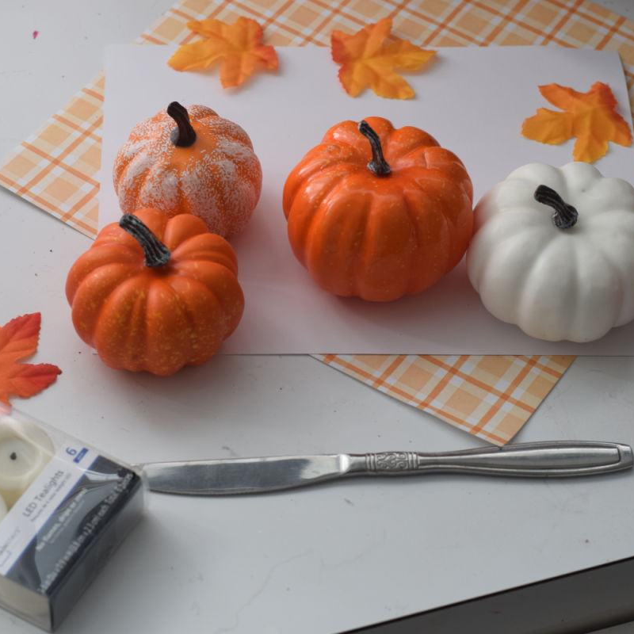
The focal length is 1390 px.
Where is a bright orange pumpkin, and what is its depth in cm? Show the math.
Position in the image: (379, 210)
Opposite edges: (284, 210), (472, 208)
Size in pixels = sqrt((472 - 284)^2 + (210 - 208)^2) = 188 px
Real size ≈ 9.0 cm
Distance = focal length * real size / size in pixels = 1390 * 9.0 / 188 = 66.5 cm
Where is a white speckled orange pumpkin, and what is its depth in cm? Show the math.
Position in the image: (190, 168)
Opposite edges: (120, 149), (259, 187)
Size in pixels = sqrt((259 - 120)^2 + (187 - 149)^2) = 144 px
Real size ≈ 7.1 cm
Distance = focal length * real size / size in pixels = 1390 * 7.1 / 144 = 68.5 cm
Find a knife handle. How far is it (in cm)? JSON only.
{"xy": [502, 461], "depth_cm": 63.9}
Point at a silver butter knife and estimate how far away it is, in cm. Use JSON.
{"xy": [383, 464], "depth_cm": 63.4}
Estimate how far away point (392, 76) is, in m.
0.793
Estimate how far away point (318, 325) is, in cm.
69.2
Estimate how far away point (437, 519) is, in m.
0.626
